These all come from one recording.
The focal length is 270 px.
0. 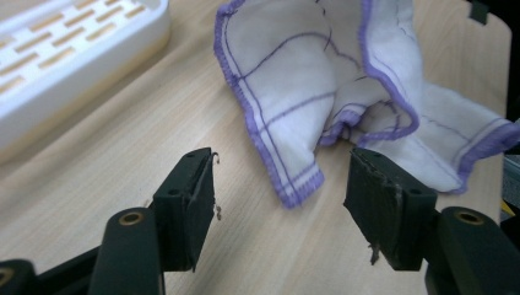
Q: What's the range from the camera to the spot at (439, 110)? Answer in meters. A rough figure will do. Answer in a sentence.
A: The camera is 0.19 m from the spot at (439, 110).
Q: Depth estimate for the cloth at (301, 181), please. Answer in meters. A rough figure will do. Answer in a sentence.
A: The cloth at (301, 181) sits about 0.15 m away.
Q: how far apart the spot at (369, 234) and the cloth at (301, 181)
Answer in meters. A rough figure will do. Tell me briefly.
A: 0.06 m
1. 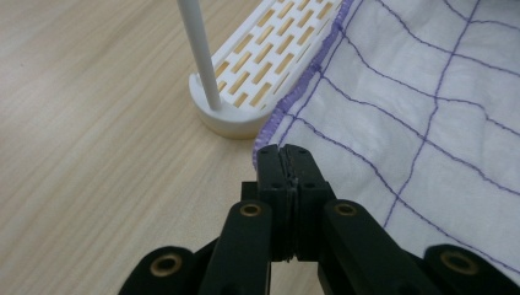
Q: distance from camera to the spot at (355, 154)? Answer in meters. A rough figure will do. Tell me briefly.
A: Around 0.18 m.
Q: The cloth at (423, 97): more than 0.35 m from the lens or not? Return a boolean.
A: False
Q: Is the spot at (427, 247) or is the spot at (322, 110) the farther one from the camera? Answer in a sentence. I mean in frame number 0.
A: That's the spot at (322, 110).
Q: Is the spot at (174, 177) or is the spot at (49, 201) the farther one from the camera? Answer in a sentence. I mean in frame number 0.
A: I think the spot at (49, 201).
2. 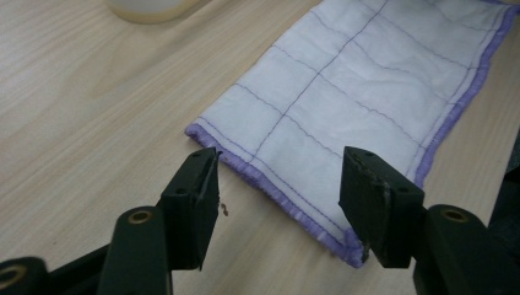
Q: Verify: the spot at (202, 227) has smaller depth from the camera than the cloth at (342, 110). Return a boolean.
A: True
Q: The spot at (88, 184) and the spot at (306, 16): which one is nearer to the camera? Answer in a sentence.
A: The spot at (88, 184) is nearer the lens.
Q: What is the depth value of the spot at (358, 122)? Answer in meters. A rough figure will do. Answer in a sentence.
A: It's about 0.18 m away.
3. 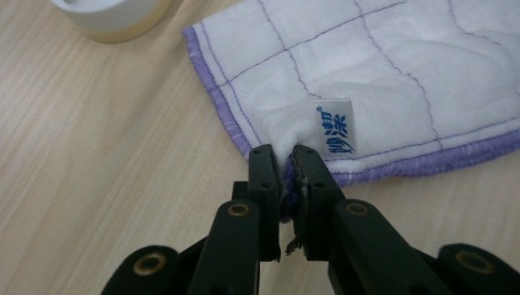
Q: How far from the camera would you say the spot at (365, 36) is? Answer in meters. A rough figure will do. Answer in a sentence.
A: I'd estimate 0.13 m.
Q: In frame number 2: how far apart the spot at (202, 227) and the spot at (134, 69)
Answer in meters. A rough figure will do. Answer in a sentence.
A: I get 0.15 m.
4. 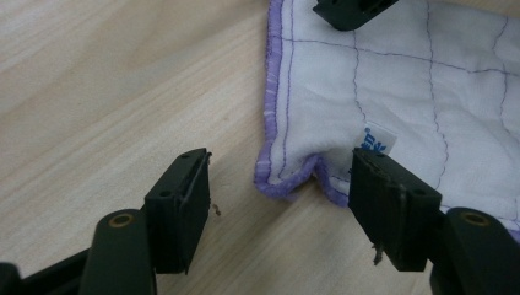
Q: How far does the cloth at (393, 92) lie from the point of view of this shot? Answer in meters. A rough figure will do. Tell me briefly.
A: Looks like 0.14 m.
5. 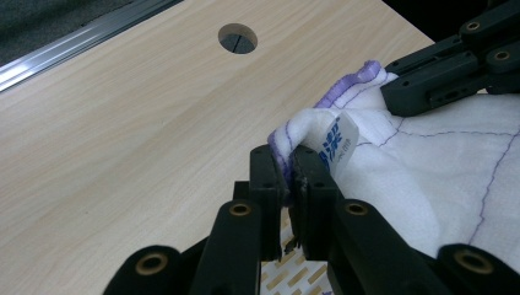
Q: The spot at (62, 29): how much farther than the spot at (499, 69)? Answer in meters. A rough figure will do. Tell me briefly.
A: Roughly 0.90 m.
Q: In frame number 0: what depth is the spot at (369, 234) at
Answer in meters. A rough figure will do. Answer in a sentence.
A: The depth is 0.09 m.
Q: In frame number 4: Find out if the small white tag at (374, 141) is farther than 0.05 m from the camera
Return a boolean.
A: True
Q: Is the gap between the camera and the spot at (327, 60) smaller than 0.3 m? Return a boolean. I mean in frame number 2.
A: True
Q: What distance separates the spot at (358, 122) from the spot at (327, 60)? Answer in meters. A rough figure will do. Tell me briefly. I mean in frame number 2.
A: Around 0.06 m, point to point.
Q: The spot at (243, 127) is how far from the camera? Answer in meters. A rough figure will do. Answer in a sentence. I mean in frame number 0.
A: Its depth is about 0.17 m.
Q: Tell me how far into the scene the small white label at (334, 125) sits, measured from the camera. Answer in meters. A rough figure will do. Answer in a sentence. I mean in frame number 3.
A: I'd estimate 0.10 m.
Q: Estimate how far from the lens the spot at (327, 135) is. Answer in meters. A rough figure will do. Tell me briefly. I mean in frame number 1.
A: Around 0.18 m.
